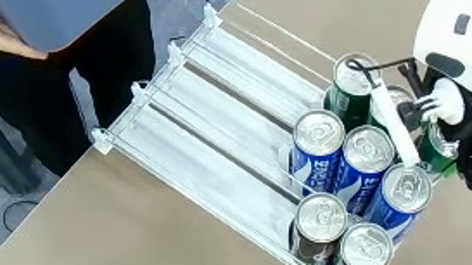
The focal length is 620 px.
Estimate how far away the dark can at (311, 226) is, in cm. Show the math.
Physical span ≈ 4.7 cm
Edges: (295, 221), (341, 236)
Span in the image = √((341 - 295)² + (236 - 221)²) = 48 px
Depth = focal length · physical span / span in the image = 620 · 4.7 / 48 = 60.7 cm
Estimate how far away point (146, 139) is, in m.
0.771
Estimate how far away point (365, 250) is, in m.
0.589
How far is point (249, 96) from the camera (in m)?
0.783
